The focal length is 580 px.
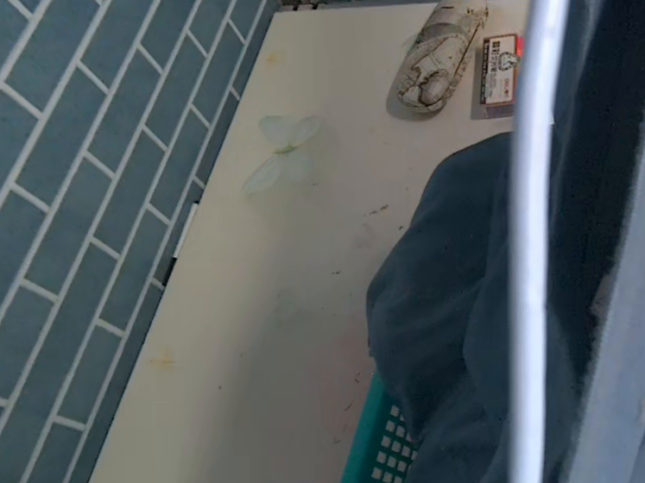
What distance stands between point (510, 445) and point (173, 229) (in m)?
0.668

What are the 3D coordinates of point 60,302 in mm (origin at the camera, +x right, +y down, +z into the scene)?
(-219, 55, 611)

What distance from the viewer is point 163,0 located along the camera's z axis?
27.89 inches

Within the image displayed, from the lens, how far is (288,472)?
0.522m

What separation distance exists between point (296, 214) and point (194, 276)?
0.395 ft

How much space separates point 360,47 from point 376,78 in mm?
57

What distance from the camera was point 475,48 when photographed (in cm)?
65.4

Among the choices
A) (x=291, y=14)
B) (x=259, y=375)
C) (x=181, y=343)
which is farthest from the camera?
(x=291, y=14)

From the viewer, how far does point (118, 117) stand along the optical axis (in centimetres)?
66.3

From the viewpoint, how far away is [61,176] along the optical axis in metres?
0.614

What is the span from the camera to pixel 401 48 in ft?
2.332

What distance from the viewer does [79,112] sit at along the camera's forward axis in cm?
62.9

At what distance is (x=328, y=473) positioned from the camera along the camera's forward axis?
505 mm

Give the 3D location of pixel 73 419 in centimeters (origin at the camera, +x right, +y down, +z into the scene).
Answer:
(-21.5, 15.7, 61.6)

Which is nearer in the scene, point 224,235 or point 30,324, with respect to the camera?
point 30,324

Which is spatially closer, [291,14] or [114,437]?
[114,437]

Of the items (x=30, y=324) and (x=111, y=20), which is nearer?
(x=30, y=324)

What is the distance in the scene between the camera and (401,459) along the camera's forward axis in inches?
15.88

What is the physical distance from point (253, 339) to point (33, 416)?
0.183m

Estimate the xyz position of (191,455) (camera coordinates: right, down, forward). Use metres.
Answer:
(-0.110, 0.185, 0.575)

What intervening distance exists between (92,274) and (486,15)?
18.50 inches

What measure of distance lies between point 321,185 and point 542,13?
23.28 inches

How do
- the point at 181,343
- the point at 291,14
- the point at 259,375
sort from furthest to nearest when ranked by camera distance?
the point at 291,14, the point at 181,343, the point at 259,375
